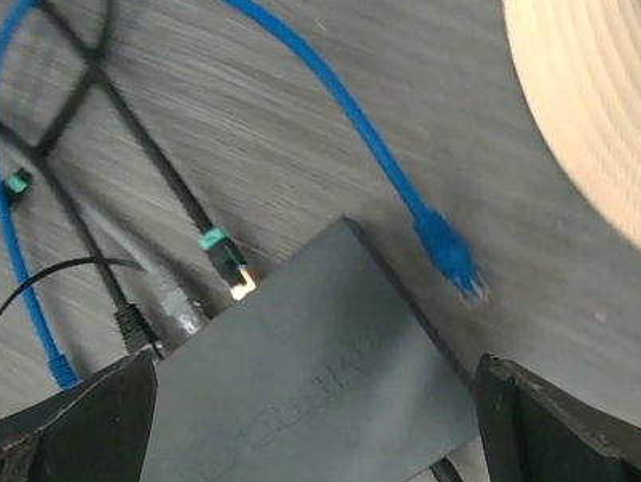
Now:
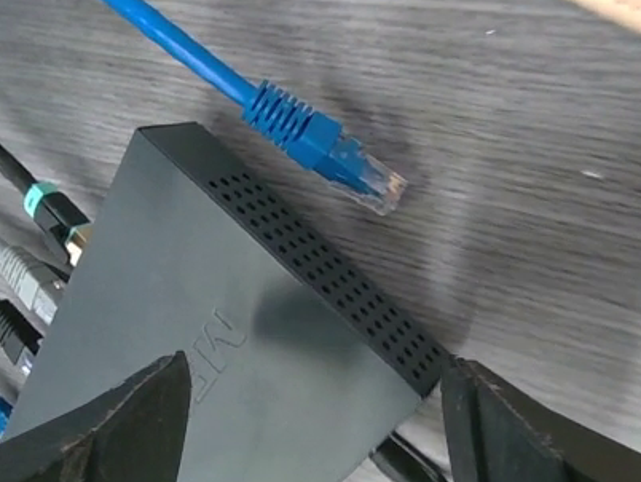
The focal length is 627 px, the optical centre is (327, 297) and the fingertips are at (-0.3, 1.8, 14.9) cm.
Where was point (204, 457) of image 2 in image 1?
[305, 449]
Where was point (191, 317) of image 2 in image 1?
[332, 346]
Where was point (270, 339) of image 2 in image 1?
[390, 370]
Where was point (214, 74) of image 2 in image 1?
[401, 188]
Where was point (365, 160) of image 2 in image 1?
[476, 273]
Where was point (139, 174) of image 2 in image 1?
[326, 247]
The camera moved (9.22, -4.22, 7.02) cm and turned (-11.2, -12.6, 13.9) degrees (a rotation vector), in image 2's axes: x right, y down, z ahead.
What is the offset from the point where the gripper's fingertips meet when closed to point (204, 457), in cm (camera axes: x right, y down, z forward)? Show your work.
Same point in image 1: (305, 449)
Lens distortion: small
Without the rotation = (305, 449) rotated by (11.2, 12.6, -13.9) degrees = (465, 310)
Disparity in x = 465 - 204 = 261 px
Pixels from centre = 465 - 327 = 138 px
Depth = (focal length * move right - pixels from centre * move ahead) / disparity = (627 * 9.22 - 138 * 7.02) / 261 = (5780.94 - 968.76) / 261 = 4812.18 / 261 = 18.4 cm
Right of the camera = (x - centre x) * depth / focal length = (204 - 327) * 18.4 / 627 = -3.6 cm
Down from the camera = (y - centre y) * depth / focal length = (457 - 297) * 18.4 / 627 = 4.7 cm
Offset = (right, down, depth) - fingertips = (-3.6, 4.7, 18.4) - (-0.3, 1.8, 14.9) = (-3.3, 2.9, 3.5) cm
Would the fingertips close on that exact spot? no
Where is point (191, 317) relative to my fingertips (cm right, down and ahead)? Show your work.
Same point in image 1: (332, 346)
Lens distortion: small
Without the rotation = (332, 346) rotated by (11.2, 12.6, -13.9) degrees = (469, 203)
Disparity in x = 469 - 191 = 278 px
Pixels from centre = 469 - 327 = 142 px
Depth = (focal length * move right - pixels from centre * move ahead) / disparity = (627 * 9.22 - 142 * 7.02) / 278 = (5780.94 - 996.84) / 278 = 4784.1 / 278 = 17.2 cm
Right of the camera = (x - centre x) * depth / focal length = (191 - 327) * 17.2 / 627 = -3.7 cm
Down from the camera = (y - centre y) * depth / focal length = (317 - 297) * 17.2 / 627 = 0.5 cm
Offset = (right, down, depth) - fingertips = (-3.7, 0.5, 17.2) - (-0.3, 1.8, 14.9) = (-3.4, -1.3, 2.3) cm
Would the fingertips close on that exact spot? no
